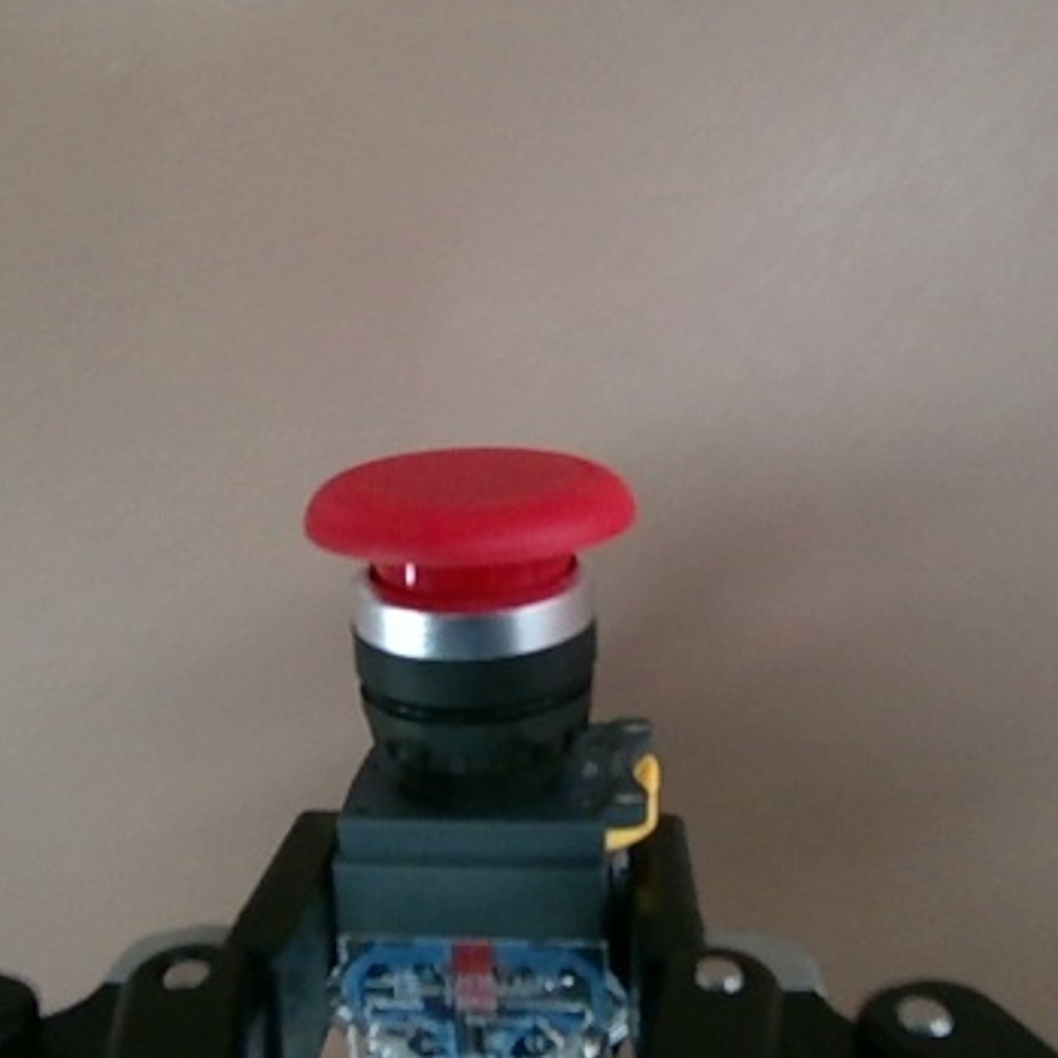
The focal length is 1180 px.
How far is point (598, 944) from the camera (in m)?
0.14
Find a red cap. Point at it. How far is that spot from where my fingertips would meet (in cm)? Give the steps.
Where the fingertips would meet: pixel (494, 886), depth ≈ 16.4 cm
Red cap: pixel (453, 529), depth ≈ 13.1 cm
Ahead = object depth - fingertip depth = 13.1 - 16.4 = -3.3 cm
Right of the fingertips ≈ -0.2 cm
Down from the fingertips ≈ -5.2 cm
Total distance = √(ahead² + right² + down²) = √((-3.3)² + (-0.2)² + (-5.2)²) = 6.2 cm
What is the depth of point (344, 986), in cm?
14.3
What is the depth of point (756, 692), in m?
0.34
